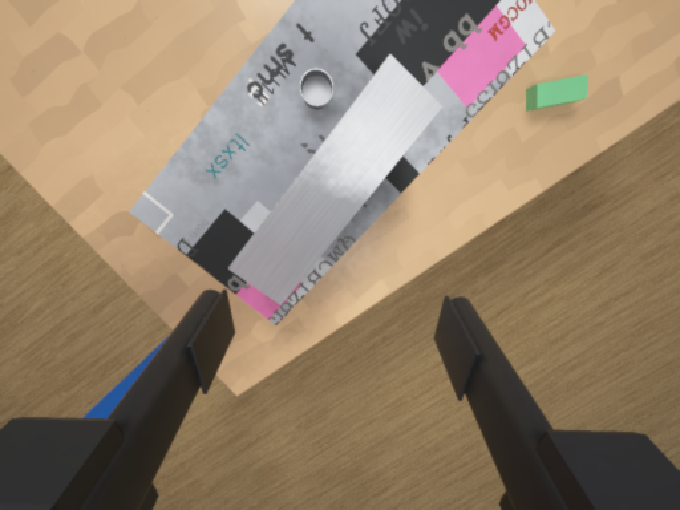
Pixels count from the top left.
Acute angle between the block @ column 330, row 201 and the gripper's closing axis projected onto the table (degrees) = 53
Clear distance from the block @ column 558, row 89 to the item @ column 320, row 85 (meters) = 0.221
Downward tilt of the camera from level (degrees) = 76
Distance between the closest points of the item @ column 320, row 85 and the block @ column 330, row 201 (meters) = 0.029
